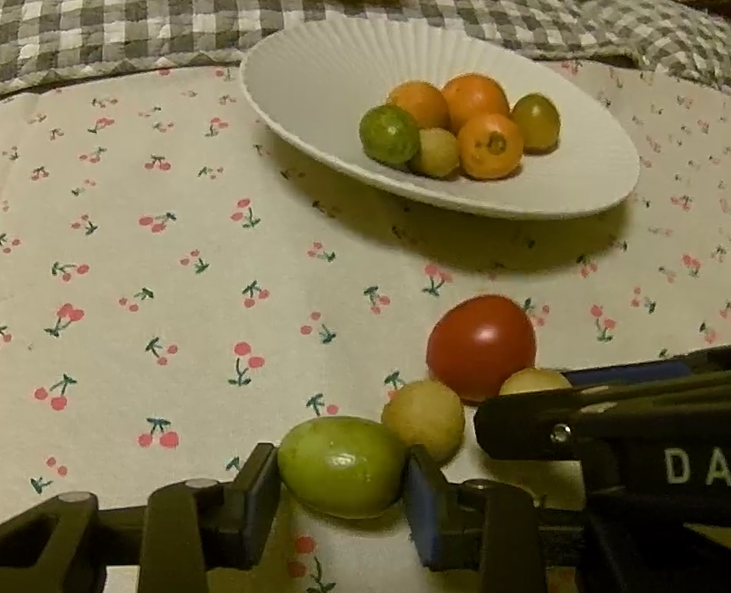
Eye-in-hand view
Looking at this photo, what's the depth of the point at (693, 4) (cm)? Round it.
59 centimetres from the camera.

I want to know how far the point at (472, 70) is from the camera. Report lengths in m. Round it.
The depth is 0.36 metres.

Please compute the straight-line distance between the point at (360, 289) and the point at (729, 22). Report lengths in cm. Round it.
~68 centimetres

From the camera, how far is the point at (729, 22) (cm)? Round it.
About 58 centimetres.

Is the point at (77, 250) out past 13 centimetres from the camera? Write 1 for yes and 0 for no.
1

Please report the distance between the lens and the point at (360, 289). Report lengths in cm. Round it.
23 centimetres from the camera.

